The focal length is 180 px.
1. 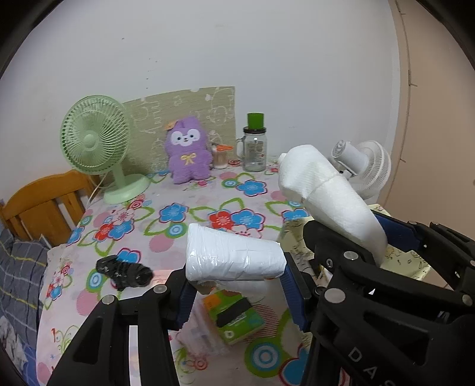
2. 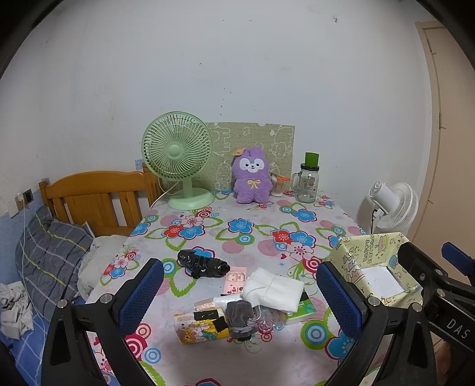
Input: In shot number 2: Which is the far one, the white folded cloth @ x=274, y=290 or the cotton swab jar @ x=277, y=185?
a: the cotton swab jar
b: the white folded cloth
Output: a
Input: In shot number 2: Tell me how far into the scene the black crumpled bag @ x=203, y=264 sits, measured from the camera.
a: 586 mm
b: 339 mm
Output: b
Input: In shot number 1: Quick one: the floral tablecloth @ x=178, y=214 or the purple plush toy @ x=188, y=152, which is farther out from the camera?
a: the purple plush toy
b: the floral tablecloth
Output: a
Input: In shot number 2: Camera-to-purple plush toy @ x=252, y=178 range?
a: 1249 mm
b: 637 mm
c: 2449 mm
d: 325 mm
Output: b
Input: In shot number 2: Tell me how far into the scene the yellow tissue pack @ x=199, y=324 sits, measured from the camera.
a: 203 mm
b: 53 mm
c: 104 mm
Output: a
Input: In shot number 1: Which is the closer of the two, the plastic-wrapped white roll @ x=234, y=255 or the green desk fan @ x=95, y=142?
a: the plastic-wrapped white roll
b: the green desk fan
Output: a
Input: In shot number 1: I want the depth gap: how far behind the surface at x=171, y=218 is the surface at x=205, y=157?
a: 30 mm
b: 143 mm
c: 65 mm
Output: b
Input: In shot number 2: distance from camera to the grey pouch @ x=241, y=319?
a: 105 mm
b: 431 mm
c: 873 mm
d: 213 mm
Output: d
